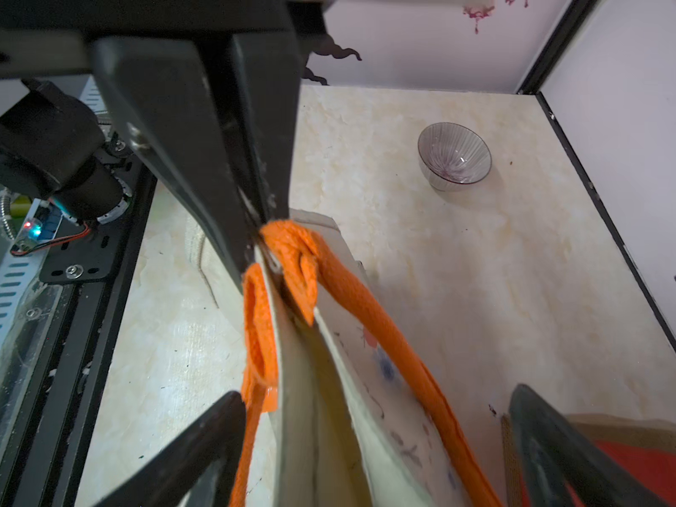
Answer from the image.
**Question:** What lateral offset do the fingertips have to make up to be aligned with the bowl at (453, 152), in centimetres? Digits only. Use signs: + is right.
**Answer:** +12.0

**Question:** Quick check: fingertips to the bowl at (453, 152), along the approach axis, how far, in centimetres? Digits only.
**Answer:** 41.8

